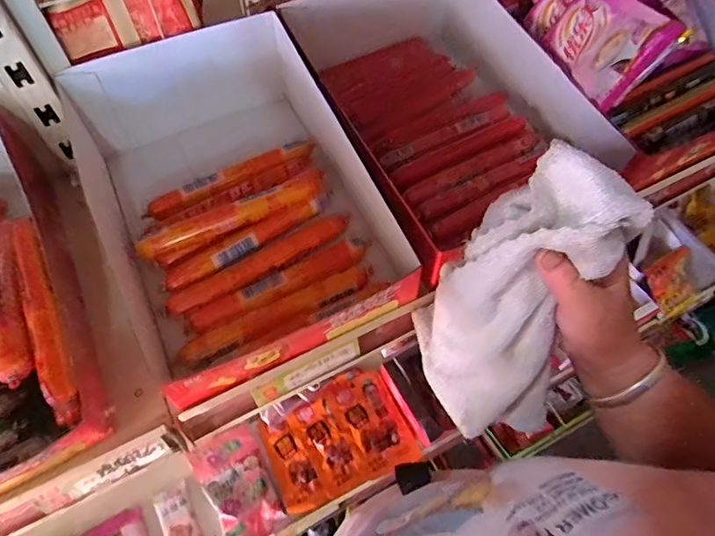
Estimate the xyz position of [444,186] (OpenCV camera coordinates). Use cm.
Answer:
(7.6, -7.1, 43.8)

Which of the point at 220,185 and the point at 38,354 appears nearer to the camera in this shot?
the point at 38,354

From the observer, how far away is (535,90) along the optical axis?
481mm

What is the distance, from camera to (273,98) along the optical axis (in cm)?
50.7

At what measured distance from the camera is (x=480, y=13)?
1.635 ft

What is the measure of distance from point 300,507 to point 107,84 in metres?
0.562

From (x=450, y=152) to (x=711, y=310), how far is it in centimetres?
90.1

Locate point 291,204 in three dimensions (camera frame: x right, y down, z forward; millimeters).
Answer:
(-54, -52, 413)

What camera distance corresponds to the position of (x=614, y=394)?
0.355 m

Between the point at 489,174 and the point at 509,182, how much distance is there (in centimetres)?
1.8

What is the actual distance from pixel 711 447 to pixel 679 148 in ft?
0.787

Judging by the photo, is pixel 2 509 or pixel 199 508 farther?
pixel 199 508

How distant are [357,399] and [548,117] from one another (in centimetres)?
47.0

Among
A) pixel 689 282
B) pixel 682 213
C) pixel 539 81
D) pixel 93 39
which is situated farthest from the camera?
pixel 682 213

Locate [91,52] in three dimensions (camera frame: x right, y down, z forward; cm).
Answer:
(-22.6, -18.3, 42.8)

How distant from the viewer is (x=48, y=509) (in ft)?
1.127

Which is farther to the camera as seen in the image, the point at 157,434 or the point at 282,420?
the point at 282,420

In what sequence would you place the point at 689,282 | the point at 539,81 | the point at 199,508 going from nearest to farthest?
the point at 539,81, the point at 199,508, the point at 689,282

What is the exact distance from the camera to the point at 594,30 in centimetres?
42.9

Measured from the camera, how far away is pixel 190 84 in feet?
1.531

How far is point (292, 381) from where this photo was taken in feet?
1.265

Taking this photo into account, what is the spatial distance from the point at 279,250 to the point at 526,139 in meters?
0.245

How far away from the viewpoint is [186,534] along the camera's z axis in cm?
67.5
